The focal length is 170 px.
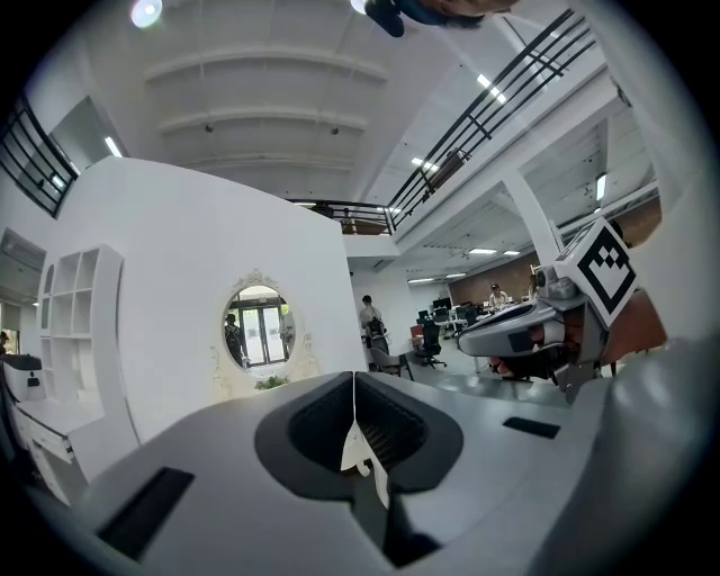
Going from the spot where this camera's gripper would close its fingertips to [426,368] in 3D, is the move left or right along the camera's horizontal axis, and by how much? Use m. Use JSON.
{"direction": "right", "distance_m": 1.576}

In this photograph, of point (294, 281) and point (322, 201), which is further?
point (322, 201)

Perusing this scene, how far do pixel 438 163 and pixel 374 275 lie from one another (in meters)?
2.922

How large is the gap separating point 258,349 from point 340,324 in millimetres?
570

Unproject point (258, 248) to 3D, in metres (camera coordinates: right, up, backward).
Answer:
(-0.704, 0.279, -1.088)

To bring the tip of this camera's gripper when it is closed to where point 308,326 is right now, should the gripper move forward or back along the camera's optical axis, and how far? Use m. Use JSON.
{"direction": "forward", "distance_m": 0.986}

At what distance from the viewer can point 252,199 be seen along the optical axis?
1.180 m

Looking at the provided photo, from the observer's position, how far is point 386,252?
3.447 meters

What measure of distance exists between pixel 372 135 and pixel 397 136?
93.6cm

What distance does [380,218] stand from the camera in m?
3.863

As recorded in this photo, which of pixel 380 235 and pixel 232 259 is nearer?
pixel 232 259

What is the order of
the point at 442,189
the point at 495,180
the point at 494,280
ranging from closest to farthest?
the point at 495,180, the point at 442,189, the point at 494,280

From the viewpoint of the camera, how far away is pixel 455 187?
2.031 metres

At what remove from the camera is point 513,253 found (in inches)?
179.26

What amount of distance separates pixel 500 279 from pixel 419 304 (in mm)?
3145

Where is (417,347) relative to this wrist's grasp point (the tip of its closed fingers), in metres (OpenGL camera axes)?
(1.546, -1.493, -4.012)

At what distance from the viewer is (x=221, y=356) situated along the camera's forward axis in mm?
813

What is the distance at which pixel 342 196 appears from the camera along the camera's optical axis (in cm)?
591.9

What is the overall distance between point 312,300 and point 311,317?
0.387ft

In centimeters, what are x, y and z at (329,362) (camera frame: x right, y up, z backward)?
(-19.3, -50.9, -108.0)

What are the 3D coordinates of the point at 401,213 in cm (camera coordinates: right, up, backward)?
(98.1, 168.6, -361.0)

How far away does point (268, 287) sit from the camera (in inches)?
41.60

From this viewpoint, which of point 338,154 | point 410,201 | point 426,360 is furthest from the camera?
point 338,154

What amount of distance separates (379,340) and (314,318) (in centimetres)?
220.0

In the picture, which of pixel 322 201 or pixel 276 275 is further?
pixel 322 201

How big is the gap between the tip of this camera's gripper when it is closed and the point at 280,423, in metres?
0.069

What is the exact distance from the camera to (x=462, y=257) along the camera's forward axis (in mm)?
4688
